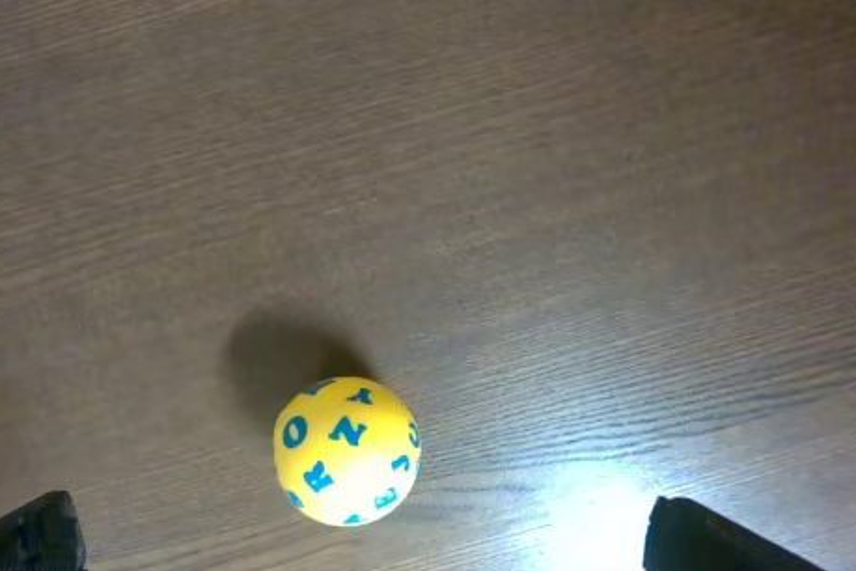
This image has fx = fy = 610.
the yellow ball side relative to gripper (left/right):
Left.
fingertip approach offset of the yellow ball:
13.1cm.
